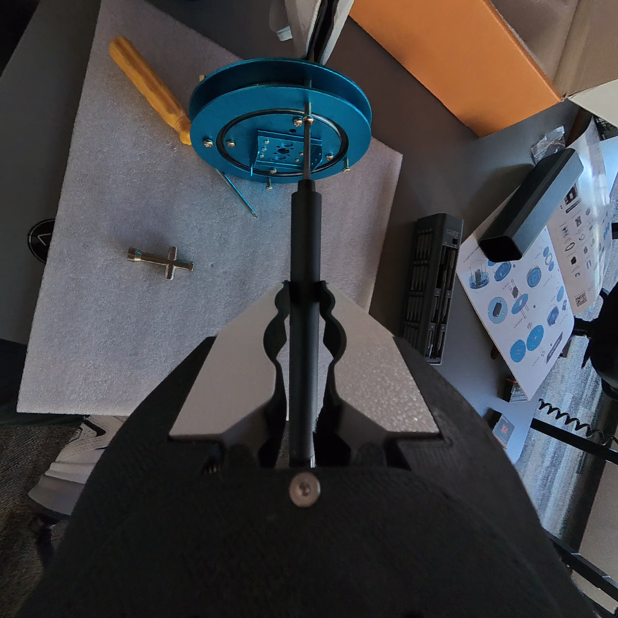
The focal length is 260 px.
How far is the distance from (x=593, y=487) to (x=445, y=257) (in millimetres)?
3187

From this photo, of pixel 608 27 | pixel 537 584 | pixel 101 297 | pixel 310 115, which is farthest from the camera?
pixel 608 27

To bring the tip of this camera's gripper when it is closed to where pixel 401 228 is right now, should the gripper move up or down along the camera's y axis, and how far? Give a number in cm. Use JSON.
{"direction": "up", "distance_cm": 8.4}

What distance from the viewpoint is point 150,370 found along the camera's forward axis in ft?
0.708

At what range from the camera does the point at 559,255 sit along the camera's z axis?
442 millimetres

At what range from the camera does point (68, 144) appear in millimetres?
184

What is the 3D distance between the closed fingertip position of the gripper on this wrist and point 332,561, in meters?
0.124

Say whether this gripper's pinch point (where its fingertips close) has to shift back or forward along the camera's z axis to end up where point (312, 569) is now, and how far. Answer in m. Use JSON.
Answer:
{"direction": "back", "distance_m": 0.112}

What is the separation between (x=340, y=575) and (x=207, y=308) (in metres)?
0.215

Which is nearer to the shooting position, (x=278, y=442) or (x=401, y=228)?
(x=278, y=442)

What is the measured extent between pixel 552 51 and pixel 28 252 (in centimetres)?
50.9

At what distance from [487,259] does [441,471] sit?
1.328ft

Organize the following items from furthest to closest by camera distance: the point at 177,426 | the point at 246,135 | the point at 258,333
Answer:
the point at 246,135 > the point at 258,333 > the point at 177,426

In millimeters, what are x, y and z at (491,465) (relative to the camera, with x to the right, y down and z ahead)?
(40, 35, 57)

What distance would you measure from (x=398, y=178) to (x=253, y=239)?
0.621 ft

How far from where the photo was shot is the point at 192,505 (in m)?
0.048

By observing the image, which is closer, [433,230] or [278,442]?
[278,442]

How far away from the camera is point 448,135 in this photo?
325 mm

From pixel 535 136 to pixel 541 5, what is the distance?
178mm

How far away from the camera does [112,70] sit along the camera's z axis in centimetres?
18.8

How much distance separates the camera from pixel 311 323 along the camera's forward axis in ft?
0.472

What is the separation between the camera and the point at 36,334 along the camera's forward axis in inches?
7.30

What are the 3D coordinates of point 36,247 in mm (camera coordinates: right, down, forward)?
(-193, -44, 183)

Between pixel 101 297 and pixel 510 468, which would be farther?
pixel 101 297

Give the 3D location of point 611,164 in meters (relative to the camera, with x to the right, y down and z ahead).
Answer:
(0.569, -0.271, 0.488)

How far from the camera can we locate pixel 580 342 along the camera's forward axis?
1888 mm

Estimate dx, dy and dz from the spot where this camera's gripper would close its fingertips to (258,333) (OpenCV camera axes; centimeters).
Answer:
(-1.7, 2.2, -5.7)
